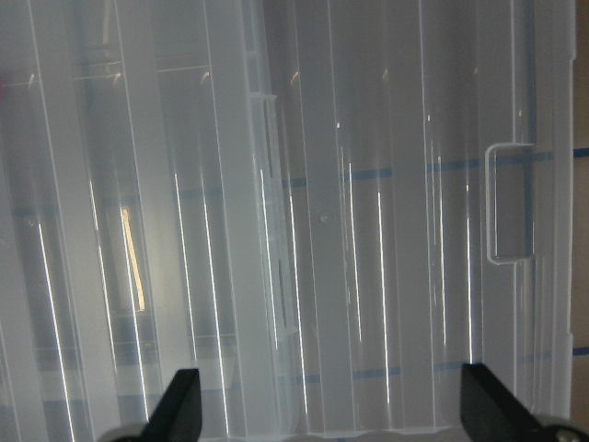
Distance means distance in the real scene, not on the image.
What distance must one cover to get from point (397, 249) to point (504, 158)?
158 mm

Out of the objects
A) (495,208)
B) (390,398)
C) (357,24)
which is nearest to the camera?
(357,24)

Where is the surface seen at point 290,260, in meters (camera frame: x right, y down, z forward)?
(-0.007, 0.046, 0.500)

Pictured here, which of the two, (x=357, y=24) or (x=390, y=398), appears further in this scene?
(x=390, y=398)

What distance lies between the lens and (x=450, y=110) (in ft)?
1.567

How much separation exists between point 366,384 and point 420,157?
27.9cm

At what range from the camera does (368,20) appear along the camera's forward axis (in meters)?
0.463

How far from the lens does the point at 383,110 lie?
47.7 centimetres

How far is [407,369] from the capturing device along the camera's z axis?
52.1 cm

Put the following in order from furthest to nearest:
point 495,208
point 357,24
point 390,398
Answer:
point 390,398, point 495,208, point 357,24

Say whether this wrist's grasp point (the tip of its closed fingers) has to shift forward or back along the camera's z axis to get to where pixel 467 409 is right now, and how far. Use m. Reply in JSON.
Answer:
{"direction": "back", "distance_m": 0.019}

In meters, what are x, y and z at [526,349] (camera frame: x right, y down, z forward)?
(0.280, 0.156, 0.518)

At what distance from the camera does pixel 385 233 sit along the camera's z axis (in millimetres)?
497

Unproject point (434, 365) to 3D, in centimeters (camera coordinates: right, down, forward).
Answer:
(16.8, 17.5, 52.1)

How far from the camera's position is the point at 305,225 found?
0.495m

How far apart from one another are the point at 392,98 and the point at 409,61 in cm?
4.3

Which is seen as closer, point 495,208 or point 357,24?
point 357,24

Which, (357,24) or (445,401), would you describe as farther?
(445,401)

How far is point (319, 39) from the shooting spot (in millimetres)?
466

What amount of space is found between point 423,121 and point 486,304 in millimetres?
229

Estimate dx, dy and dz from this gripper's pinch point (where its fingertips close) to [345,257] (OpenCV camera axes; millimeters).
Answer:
(46, -15, 341)

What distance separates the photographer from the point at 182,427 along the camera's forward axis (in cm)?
12.2

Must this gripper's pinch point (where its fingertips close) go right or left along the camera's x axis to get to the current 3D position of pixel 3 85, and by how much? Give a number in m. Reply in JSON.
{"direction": "left", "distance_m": 0.318}

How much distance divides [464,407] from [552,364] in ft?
1.541

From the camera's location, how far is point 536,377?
52.3cm

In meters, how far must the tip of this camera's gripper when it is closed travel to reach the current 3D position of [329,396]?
0.400

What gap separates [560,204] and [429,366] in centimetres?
24.4
